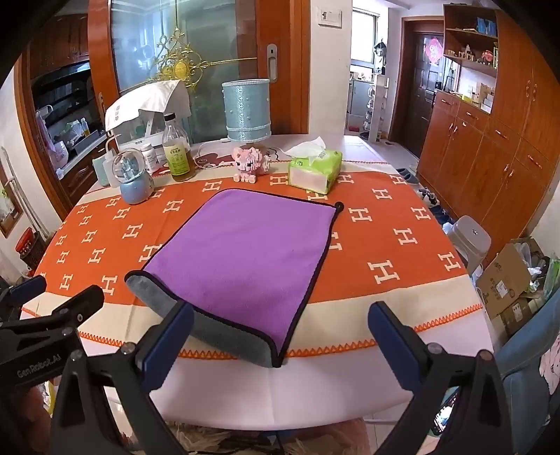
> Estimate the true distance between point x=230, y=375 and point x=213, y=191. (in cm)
41.6
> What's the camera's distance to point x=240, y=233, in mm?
396
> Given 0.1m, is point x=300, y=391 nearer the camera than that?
No
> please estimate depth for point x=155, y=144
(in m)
0.604
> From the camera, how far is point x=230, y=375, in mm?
232
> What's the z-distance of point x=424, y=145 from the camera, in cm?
169.8
